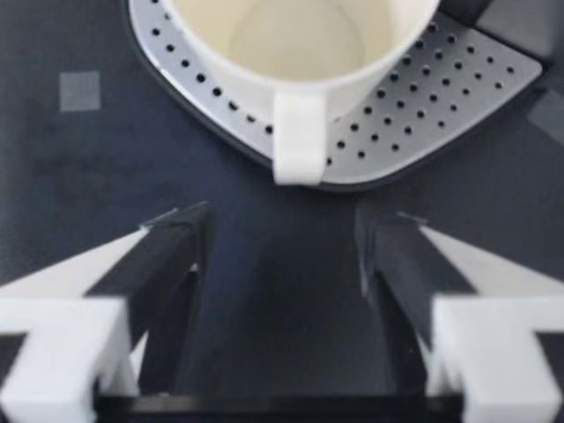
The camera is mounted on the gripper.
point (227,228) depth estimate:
10 in.
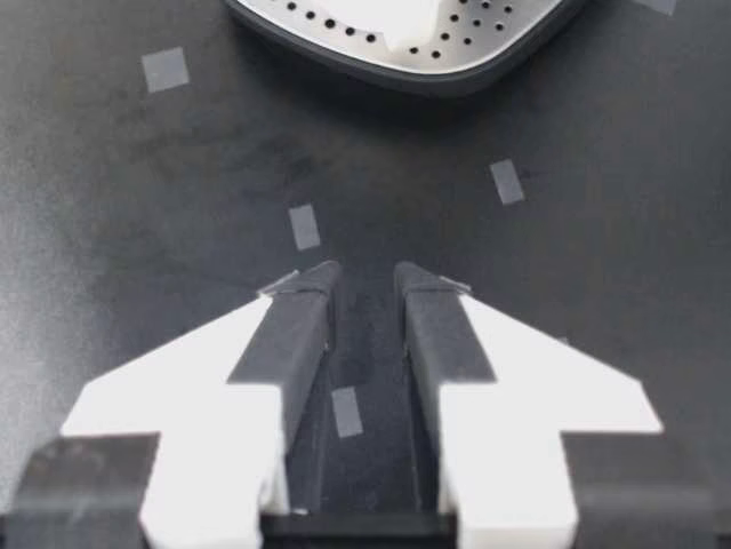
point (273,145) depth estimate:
13 in.
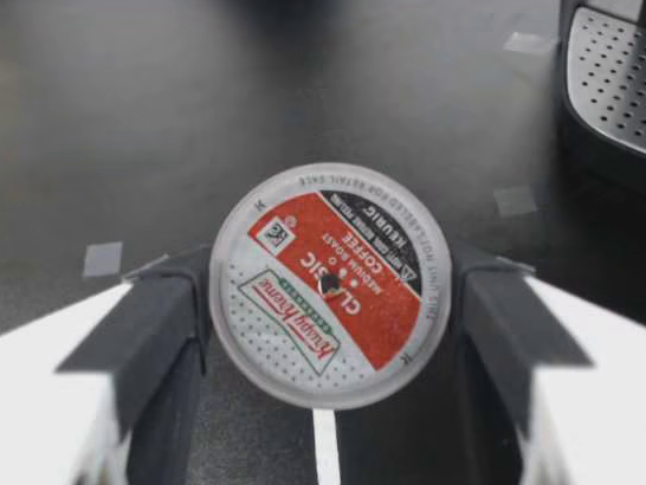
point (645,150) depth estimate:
14 in.
